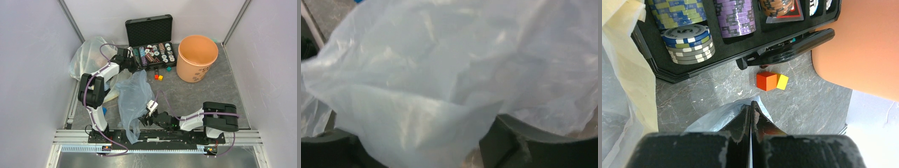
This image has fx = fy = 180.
**Can you tell me which is farther away, pixel (517, 133) or pixel (549, 113)?**
Pixel (549, 113)

**Given pixel (584, 149) and pixel (536, 95), return the one farther from the camera.**
Pixel (536, 95)

**Pixel (549, 113) is how far from pixel (536, 95)? A rough figure will do.**
Approximately 2 cm

**How far off is pixel (587, 6) from whoever took this picture? A rough figure will do.**
Approximately 23 cm

